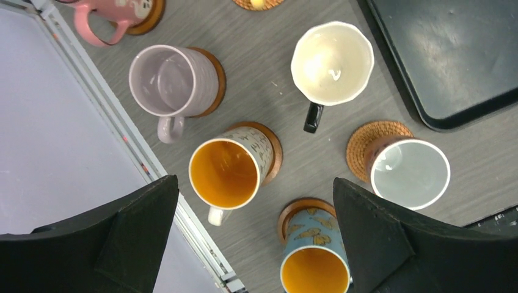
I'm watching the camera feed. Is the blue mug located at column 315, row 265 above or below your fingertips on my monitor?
In the image, the blue mug located at column 315, row 265 is below the fingertips.
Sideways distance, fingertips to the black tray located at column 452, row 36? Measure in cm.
Probably 26.0 cm to the right.
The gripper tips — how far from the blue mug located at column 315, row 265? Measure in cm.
Approximately 26.9 cm.
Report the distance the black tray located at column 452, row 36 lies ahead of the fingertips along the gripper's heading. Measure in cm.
About 25.4 cm.
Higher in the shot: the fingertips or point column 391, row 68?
Point column 391, row 68 is higher in the shot.
